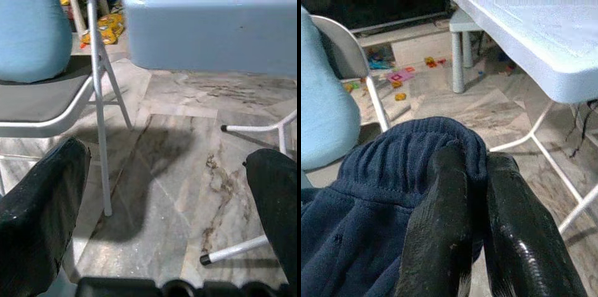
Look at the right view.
- Quick one: the navy garment at [380, 203] or pixel [306, 79], which is farther out from the camera?
- Pixel [306, 79].
- dist pixel [321, 18] to pixel [306, 79] (centimetres)?
- 19.4 centimetres.
- Check whether the distance from the camera to pixel [339, 210] exceeds 21 centimetres.
- No.
- How far away from the viewer does pixel [348, 71] sit (centimetres)?
- 72.9 centimetres.
- hey which is further back, pixel [566, 157] or pixel [483, 188]
- Pixel [566, 157].
- Out of pixel [321, 18] and pixel [573, 73], which one is the farther away?
- Pixel [321, 18].
